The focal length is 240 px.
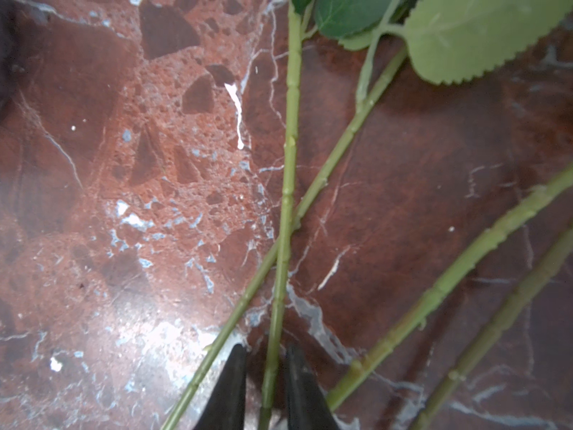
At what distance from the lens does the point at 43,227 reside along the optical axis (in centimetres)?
10.1

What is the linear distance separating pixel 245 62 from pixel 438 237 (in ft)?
0.334

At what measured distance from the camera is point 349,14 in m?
0.092

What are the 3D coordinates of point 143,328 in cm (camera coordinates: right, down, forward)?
(-6.2, 4.6, 9.9)

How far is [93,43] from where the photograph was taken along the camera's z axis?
10.3 cm

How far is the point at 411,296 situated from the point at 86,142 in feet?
0.495

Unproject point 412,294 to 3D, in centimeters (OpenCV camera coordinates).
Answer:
(4.7, 2.8, 9.8)

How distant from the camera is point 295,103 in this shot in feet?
0.319

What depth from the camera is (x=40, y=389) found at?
3.87 inches

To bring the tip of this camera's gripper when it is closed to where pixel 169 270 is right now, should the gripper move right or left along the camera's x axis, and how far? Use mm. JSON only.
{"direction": "left", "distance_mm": 40}

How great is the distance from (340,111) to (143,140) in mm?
85

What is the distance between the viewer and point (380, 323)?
0.320 feet

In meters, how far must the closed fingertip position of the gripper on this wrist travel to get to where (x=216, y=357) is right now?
0.020

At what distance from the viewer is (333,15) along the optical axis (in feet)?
0.306

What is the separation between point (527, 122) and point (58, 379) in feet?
0.711

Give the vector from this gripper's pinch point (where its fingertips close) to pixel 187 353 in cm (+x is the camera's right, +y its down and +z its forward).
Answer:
(-3.1, 0.4, 0.5)

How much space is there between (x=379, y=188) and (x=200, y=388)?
106 millimetres

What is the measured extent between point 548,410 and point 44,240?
8.35 inches

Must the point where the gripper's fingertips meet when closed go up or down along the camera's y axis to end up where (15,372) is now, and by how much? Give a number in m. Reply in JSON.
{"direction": "down", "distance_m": 0.017}

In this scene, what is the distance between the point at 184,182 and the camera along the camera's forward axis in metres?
0.101

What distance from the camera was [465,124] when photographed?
100mm

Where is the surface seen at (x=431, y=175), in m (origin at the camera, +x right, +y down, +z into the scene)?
(0.055, -0.014, 0.099)
